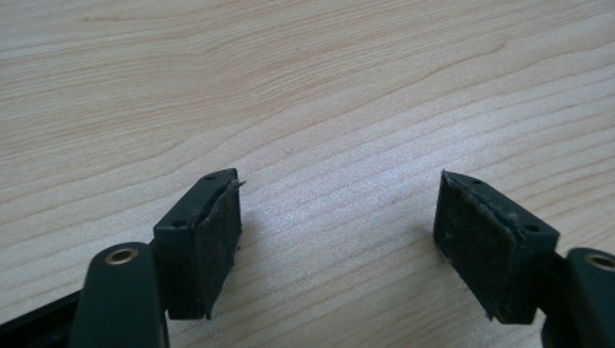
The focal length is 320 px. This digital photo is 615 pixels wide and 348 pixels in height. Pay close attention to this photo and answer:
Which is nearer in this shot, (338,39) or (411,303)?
(411,303)

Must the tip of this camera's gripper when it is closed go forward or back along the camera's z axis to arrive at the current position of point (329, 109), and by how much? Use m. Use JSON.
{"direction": "forward", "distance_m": 0.024}

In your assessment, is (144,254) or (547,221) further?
(547,221)

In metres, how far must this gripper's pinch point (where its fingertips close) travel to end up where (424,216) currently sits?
0.034

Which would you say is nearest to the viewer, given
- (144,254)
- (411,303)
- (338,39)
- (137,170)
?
(144,254)

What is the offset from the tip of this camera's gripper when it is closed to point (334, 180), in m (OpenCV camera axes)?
(0.001, -0.005, 0.008)

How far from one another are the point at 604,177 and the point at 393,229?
0.291ft

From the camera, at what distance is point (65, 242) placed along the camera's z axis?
0.354ft

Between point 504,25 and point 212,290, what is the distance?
0.193 metres

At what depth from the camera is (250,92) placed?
0.465ft

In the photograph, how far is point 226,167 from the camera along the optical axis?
4.86 inches

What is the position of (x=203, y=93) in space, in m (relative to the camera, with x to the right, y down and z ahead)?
(-0.047, -0.036, 0.141)

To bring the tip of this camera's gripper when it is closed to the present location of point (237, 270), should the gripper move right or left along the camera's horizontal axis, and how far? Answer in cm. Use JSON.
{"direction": "left", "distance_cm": 3.3}

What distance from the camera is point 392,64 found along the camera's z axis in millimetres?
152

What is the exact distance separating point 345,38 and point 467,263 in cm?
12.6

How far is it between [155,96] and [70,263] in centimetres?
7.4

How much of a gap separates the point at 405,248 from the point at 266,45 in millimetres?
115

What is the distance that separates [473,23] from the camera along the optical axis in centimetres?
16.8

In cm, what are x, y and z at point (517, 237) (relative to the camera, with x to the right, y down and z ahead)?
(4.1, 1.2, 6.1)

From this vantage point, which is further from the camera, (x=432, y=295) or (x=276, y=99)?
(x=276, y=99)

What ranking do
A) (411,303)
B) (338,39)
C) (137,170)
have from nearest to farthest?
1. (411,303)
2. (137,170)
3. (338,39)

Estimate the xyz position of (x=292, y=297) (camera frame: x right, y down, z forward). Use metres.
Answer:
(-0.005, 0.040, 0.101)

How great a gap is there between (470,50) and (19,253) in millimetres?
208

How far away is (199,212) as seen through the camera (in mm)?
69

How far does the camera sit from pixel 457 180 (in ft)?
0.271

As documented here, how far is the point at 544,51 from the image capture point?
159 millimetres

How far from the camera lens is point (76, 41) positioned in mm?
155
